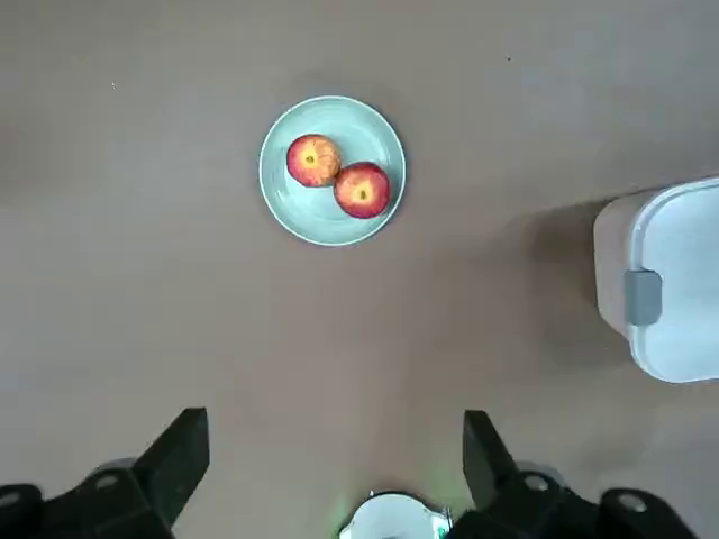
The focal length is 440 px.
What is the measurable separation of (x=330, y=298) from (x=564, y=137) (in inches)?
15.76

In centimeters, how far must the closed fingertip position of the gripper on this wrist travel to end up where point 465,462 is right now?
4.7

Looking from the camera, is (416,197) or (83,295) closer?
(416,197)

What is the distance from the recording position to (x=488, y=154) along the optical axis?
23.83 inches

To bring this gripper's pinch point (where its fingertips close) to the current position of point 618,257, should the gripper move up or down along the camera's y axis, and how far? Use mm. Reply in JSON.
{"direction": "up", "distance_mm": 72}

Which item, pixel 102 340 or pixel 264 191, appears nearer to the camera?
pixel 264 191

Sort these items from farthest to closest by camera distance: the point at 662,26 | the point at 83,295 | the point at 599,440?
1. the point at 599,440
2. the point at 83,295
3. the point at 662,26

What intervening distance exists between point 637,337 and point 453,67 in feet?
1.35

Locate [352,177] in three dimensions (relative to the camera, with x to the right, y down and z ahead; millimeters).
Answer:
(-12, -123, 550)

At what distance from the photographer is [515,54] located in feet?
1.89

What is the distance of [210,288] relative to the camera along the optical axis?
65.5cm

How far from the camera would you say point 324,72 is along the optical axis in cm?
58.3

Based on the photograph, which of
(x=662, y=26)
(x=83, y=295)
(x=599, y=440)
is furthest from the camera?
(x=599, y=440)

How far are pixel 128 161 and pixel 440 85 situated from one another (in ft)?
1.47

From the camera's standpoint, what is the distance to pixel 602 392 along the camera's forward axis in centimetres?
68.6

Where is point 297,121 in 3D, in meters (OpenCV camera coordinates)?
(-0.087, -0.208, 0.587)

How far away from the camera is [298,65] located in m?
0.58

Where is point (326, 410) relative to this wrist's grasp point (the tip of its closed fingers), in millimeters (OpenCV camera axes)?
(-48, 166, 543)

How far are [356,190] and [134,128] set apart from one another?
1.080ft

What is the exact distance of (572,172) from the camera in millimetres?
609

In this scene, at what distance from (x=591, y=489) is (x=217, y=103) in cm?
84.5

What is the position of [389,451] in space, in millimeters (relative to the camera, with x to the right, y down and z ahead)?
(46, 290, 716)

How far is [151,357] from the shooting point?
2.239 feet

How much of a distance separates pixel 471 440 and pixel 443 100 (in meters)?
0.55

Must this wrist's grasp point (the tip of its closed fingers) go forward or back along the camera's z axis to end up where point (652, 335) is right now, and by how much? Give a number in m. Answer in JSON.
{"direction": "forward", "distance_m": 0.347}

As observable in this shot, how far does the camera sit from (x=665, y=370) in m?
0.52

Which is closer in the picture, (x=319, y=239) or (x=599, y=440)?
(x=319, y=239)
